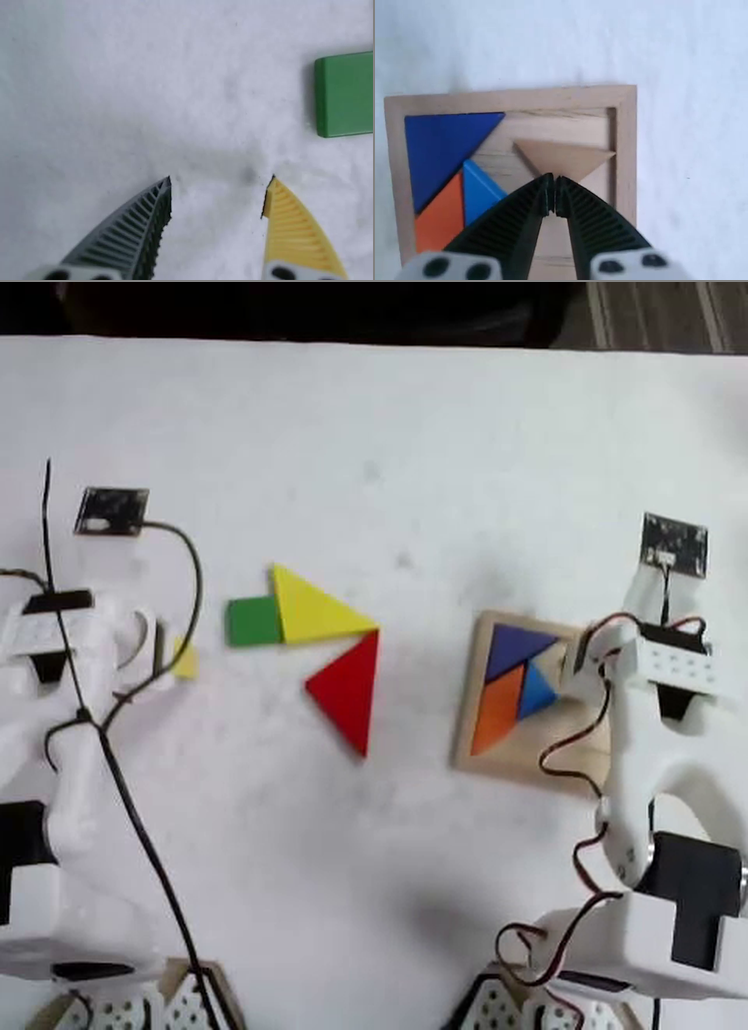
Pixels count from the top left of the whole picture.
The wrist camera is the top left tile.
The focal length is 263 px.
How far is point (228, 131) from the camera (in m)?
0.129
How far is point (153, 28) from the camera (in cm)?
12.2
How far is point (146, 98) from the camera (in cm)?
12.8
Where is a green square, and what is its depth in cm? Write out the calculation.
Pixel: (344, 94)
Endpoints: (343, 54), (343, 135)
Span in pixels = 135 - 54 = 81 px
Actual span ≈ 3.5 cm
Distance from the camera = focal length × actual span / span in pixels = 263 × 3.5 / 81 = 11.4 cm
